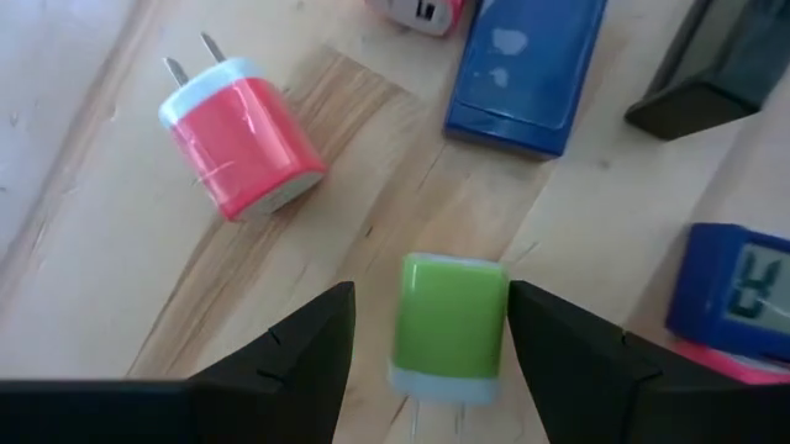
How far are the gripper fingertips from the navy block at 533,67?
0.066 meters.
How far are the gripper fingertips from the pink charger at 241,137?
0.064 meters.
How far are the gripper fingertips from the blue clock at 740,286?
0.083 meters.
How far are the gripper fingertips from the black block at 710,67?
0.086 meters.
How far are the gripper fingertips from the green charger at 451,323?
0.015 meters.
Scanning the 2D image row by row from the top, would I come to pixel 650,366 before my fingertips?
No.
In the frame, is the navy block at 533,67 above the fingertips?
Yes.
